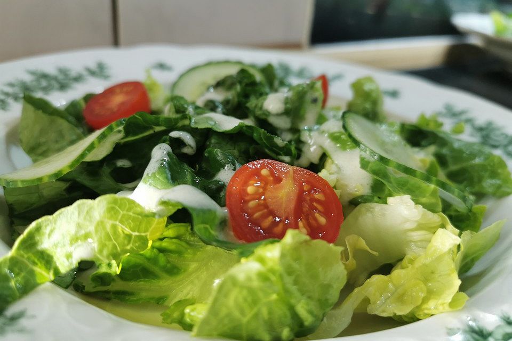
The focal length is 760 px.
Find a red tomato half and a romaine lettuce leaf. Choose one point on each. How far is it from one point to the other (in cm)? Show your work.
Red tomato half: pixel (281, 203), depth ≈ 18.9 cm
Romaine lettuce leaf: pixel (163, 271), depth ≈ 19.2 cm
Difference in the image plane ≈ 3.4 cm
Depth difference = 19.2 - 18.9 = 0.3 cm
Total distance = sqrt(difference in the image plane^2 + depth difference^2) = sqrt(3.4^2 + 0.3^2) = 3.4 cm
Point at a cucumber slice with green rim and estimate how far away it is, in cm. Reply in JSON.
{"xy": [398, 156], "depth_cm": 21.7}
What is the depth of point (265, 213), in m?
0.19
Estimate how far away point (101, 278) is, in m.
0.19
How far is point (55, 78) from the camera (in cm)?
28.3
